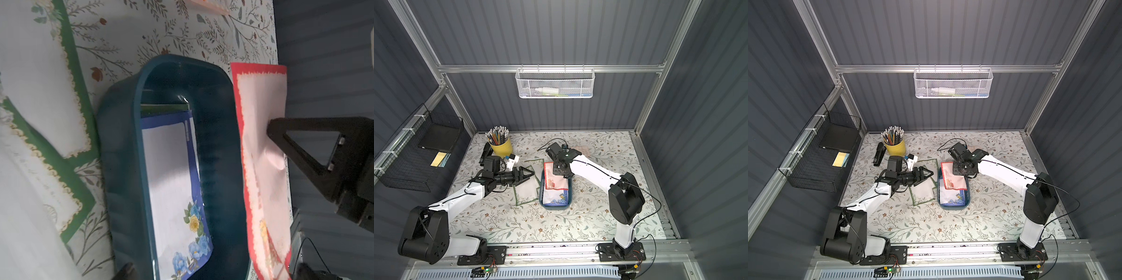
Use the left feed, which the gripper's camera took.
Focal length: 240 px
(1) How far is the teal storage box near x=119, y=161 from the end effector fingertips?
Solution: 0.114 meters.
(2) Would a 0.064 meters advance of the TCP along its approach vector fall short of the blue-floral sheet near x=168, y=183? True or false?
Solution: True.
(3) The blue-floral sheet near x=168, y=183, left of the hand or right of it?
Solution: Left.
